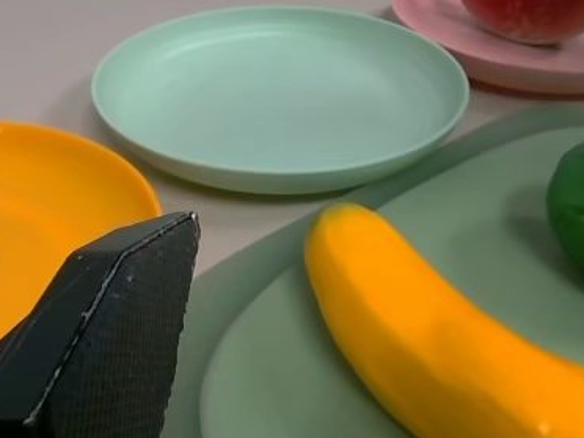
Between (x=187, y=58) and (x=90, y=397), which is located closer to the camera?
(x=90, y=397)

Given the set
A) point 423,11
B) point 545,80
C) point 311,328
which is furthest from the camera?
point 423,11

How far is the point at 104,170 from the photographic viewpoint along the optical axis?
26.4cm

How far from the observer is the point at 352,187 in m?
0.275

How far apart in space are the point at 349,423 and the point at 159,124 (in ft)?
0.633

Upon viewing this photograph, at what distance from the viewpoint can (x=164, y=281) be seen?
0.088 meters

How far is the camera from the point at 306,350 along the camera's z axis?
197mm

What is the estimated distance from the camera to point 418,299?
0.176 meters

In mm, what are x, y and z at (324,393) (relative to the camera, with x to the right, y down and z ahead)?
(10, 51, 186)

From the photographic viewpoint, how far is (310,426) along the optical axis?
0.177 meters

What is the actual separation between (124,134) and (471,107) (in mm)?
186

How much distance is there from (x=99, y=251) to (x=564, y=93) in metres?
0.325

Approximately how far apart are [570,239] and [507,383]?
0.280ft

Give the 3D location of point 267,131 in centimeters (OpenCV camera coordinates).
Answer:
(-1.2, -4.6, 32.2)

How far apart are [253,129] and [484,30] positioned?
203 mm

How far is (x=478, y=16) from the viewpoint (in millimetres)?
408

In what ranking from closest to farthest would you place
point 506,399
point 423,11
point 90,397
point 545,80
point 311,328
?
point 90,397 < point 506,399 < point 311,328 < point 545,80 < point 423,11

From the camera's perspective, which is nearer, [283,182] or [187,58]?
[283,182]

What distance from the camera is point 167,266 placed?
90mm

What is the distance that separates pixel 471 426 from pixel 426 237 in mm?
101

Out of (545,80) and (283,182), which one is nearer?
(283,182)

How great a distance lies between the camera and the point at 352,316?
0.591 feet

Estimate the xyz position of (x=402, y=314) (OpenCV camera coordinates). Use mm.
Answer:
(31, 27, 173)
